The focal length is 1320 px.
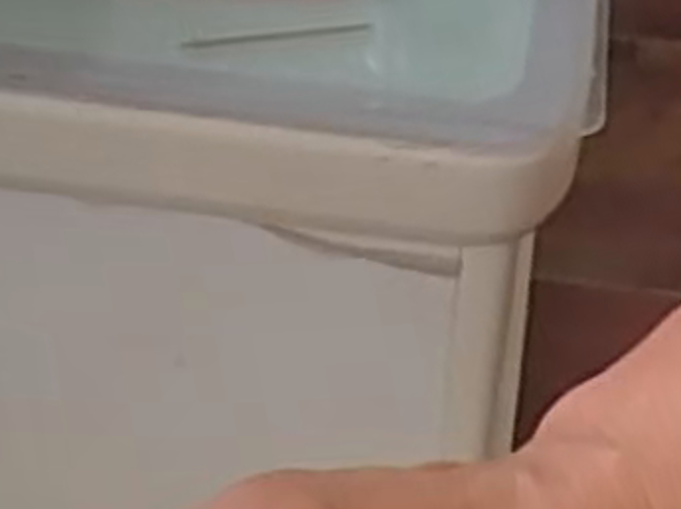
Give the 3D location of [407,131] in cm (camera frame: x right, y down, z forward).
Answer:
(1.9, -3.5, 37.8)

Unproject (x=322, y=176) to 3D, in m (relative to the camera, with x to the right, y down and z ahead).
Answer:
(-0.005, -0.023, 0.390)

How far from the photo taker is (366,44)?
0.397 meters

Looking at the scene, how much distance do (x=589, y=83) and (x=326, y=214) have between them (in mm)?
88

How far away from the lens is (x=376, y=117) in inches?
14.90

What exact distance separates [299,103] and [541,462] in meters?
0.151

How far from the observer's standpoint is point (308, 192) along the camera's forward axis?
396 millimetres

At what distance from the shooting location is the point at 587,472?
0.267 metres

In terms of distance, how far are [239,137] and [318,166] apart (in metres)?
0.024

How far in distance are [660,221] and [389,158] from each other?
63.0cm

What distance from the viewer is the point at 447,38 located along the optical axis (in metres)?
0.402

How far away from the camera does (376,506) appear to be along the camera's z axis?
257mm

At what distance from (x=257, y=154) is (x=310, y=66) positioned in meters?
0.031

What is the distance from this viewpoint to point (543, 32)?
1.316 feet

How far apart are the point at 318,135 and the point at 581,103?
0.250ft

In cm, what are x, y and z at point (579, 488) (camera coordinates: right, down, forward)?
(4.9, 4.8, 26.5)

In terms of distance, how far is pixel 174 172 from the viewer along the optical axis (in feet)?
1.310

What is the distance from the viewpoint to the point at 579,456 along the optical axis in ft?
0.892
